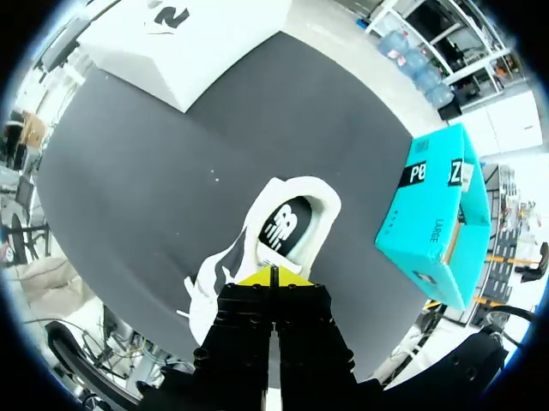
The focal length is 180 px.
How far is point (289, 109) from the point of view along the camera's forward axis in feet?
0.906

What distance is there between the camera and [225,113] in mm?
255

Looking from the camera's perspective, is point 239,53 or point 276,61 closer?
point 239,53

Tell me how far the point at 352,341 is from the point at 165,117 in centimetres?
58.5

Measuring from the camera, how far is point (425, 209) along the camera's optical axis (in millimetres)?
221

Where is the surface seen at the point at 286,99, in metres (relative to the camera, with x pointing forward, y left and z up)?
(0.276, -0.021, 0.174)

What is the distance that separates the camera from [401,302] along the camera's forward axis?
0.327 m

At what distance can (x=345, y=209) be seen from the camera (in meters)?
0.291

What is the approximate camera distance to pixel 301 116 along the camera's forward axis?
280 mm

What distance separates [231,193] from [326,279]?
21.1 centimetres

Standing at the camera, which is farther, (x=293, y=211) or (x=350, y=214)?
(x=350, y=214)

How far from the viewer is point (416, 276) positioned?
27.6 centimetres

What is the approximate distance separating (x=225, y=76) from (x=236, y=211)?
0.235 m

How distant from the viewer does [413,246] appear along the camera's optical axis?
0.211 m

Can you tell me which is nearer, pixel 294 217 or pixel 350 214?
pixel 294 217

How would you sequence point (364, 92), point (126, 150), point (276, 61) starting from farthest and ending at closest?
point (364, 92) > point (276, 61) > point (126, 150)

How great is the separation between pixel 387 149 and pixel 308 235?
0.265m

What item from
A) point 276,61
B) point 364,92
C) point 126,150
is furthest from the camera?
point 364,92

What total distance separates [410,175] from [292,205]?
27.0cm

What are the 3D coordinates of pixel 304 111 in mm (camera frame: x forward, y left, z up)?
(281, -50, 153)

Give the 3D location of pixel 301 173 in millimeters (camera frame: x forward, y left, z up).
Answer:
(277, -41, 43)

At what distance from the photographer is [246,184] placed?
26.0cm

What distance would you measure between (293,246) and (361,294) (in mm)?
209
